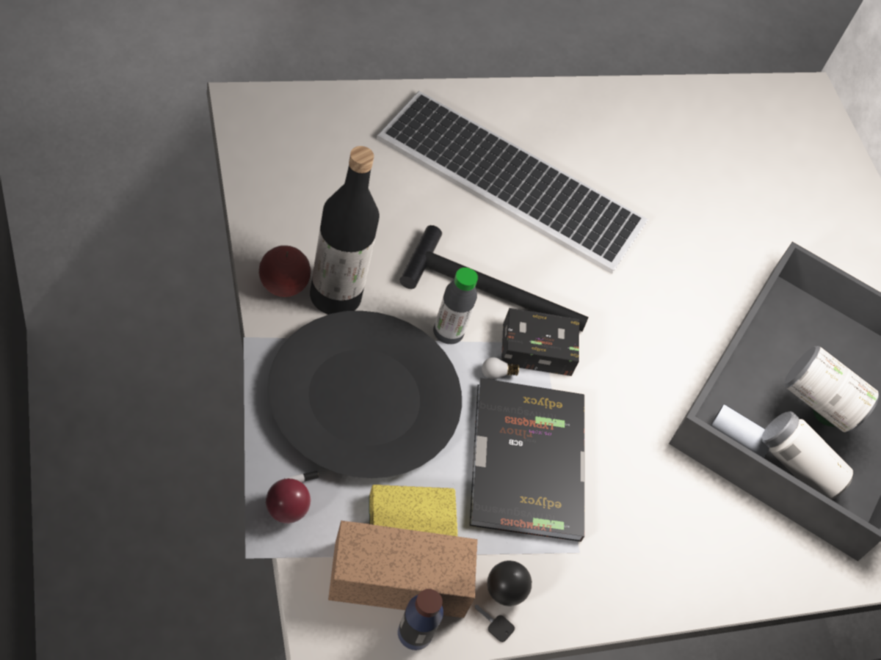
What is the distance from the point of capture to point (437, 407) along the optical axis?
167.9 centimetres

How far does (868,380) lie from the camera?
6.084 ft

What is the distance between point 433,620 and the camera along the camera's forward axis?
4.686 ft

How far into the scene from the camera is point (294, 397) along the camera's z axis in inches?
64.88

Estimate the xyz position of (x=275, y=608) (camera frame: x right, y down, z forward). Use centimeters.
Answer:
(-29.7, 50.3, 220.1)

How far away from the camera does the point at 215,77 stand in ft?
9.55

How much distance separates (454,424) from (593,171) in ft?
1.87

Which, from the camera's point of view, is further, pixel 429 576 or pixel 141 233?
pixel 141 233

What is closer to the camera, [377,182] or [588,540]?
[588,540]

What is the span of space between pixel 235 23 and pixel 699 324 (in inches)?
65.27

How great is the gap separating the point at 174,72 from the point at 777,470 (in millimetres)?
1842

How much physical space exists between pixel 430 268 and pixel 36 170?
123.8 centimetres

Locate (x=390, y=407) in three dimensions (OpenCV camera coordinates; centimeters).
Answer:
(-6.9, 10.6, 167.4)

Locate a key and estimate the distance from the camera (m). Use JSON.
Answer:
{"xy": [498, 625], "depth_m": 1.525}

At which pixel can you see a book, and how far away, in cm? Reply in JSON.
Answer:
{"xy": [528, 460], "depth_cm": 164.9}

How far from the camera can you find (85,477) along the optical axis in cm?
227.7

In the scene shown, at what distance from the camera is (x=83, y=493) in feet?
7.41

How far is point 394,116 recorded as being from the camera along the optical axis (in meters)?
1.99

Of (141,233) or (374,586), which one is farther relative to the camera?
(141,233)
